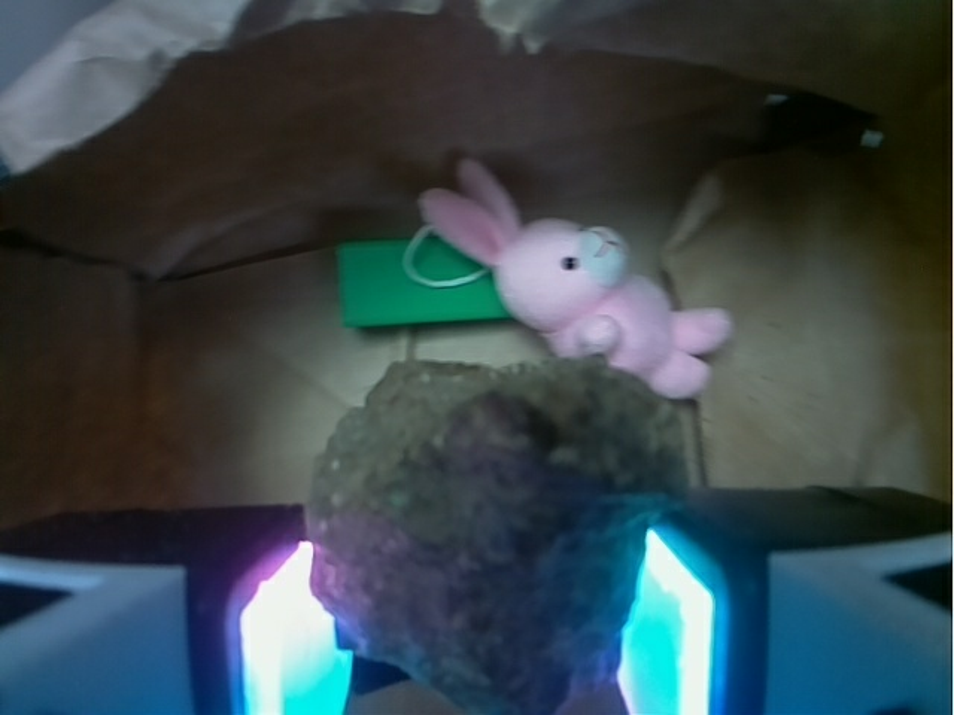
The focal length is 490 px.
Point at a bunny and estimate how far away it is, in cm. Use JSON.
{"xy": [564, 283], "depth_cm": 17.4}
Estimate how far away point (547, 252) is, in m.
0.17
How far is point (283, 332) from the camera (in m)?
0.21
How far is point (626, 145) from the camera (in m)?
0.18
